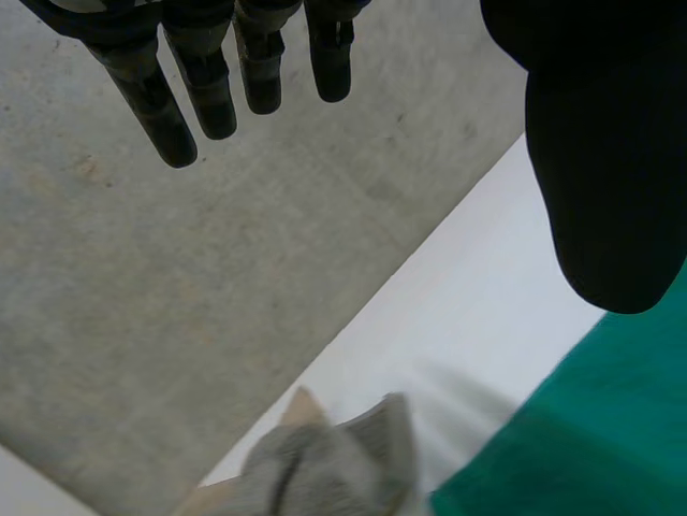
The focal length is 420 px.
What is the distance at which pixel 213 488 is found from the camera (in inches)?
16.42

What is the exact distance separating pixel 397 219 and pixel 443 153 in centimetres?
13.6

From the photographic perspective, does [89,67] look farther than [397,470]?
Yes

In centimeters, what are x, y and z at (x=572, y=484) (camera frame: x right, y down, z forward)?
(10.8, 10.6, 19.8)

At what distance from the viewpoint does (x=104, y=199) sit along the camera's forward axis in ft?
1.83

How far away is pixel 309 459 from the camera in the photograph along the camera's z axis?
0.29 meters

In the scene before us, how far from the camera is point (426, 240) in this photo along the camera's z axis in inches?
26.26

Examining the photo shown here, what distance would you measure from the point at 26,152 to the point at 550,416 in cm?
64.2

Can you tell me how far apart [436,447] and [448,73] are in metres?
0.60

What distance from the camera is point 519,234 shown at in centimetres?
43.2

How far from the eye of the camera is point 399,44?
0.66 metres

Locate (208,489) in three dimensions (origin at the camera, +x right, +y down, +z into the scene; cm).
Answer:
(-13.6, 22.8, 41.9)

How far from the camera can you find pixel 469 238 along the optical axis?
533mm

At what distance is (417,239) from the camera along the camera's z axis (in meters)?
0.67

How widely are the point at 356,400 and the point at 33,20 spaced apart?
613mm

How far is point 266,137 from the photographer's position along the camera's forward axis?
2.003 ft

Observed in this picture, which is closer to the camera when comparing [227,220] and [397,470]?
[397,470]

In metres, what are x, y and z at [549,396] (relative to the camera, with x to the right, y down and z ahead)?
(0.121, 0.080, 0.248)

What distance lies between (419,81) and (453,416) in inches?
21.54

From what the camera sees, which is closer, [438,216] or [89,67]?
[89,67]

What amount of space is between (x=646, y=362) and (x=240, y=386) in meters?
0.51
